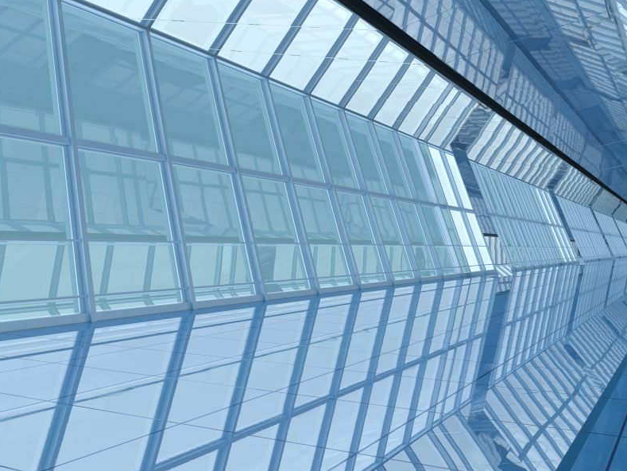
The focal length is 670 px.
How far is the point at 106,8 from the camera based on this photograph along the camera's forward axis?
32.4 feet

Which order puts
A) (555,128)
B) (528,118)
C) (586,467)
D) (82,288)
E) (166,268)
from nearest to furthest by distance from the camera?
(586,467), (82,288), (528,118), (555,128), (166,268)

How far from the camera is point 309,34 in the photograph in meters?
9.32

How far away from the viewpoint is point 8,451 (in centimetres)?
340

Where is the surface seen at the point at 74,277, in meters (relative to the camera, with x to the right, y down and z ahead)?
(-16.92, 2.80, 49.82)

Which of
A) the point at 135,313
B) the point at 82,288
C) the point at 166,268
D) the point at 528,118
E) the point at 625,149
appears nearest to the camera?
the point at 82,288

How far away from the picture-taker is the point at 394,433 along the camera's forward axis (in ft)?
12.6

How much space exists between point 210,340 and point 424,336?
88.0 inches

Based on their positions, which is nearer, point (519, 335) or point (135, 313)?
point (519, 335)

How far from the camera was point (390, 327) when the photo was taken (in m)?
8.50

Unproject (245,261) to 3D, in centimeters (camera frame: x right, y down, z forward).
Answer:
(-392, 136, 4082)

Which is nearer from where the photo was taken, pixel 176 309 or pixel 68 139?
pixel 68 139

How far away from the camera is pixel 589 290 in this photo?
52.7 feet

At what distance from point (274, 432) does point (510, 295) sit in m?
11.2

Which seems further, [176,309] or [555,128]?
[555,128]

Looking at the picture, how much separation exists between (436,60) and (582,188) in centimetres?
2862

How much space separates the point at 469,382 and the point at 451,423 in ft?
4.01

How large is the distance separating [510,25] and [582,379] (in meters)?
5.13

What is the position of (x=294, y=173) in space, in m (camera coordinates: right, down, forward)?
(-1.09, -3.55, 39.55)

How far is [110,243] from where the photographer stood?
159 feet

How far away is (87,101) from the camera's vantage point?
5062 cm

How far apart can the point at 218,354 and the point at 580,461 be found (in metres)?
3.49

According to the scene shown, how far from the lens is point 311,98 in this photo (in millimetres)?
16684
